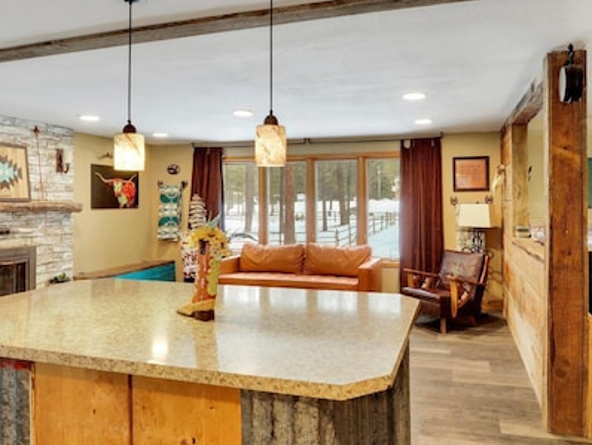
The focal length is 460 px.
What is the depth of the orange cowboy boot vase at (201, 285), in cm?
198.6
